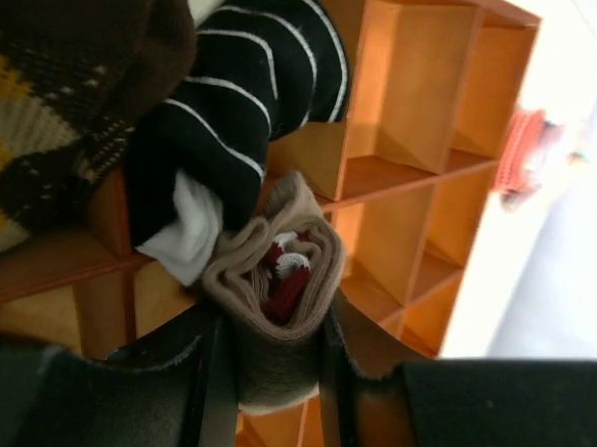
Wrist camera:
<question>Taking 40 mm as the threshold, is the spot at [183, 41] beyond it from the camera? (yes/no)</question>
<answer>Yes</answer>
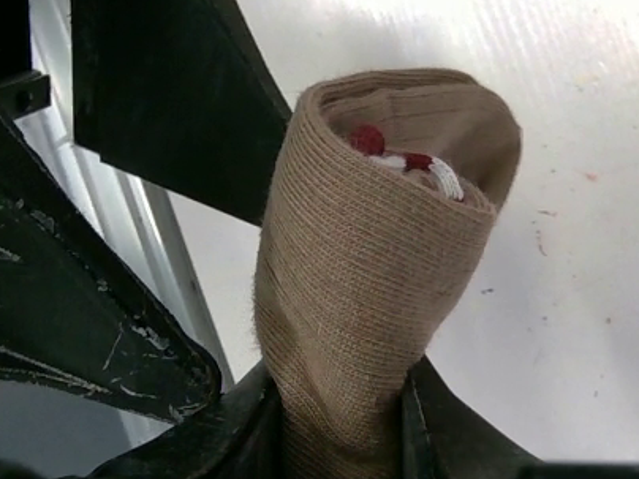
<question>Taking 300 mm as the threshold, is the spot at [162, 46] beyond it from the camera? (yes/no)</question>
<answer>No</answer>
